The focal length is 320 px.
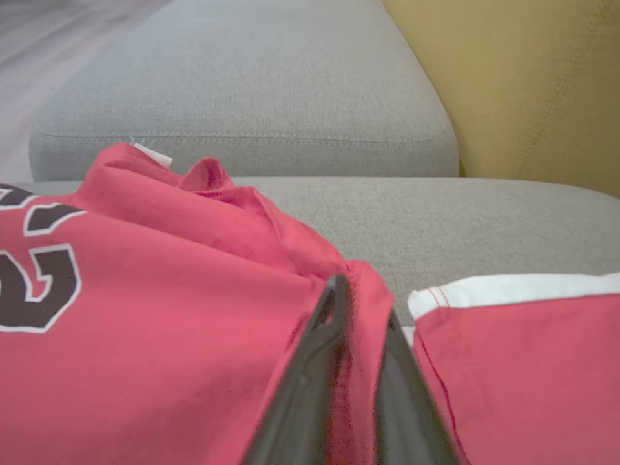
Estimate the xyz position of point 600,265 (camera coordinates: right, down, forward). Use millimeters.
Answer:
(203, 22, 195)

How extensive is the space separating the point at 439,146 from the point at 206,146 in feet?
0.942

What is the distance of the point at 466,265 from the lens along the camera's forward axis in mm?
191

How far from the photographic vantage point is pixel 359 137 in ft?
1.276

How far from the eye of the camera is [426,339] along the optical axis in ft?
0.418

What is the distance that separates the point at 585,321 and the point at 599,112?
329 millimetres

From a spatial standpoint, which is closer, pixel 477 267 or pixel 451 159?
pixel 477 267

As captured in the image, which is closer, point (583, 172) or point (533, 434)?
point (533, 434)

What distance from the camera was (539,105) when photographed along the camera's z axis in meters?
0.345

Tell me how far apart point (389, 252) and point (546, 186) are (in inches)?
8.27

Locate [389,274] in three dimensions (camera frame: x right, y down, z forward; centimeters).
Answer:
(4.7, 2.5, 18.4)

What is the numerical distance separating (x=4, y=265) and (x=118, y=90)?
13.15 inches

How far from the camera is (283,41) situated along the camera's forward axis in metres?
0.513

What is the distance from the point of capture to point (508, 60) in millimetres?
376

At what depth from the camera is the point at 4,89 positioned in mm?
1302

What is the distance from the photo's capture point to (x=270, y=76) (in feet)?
1.430
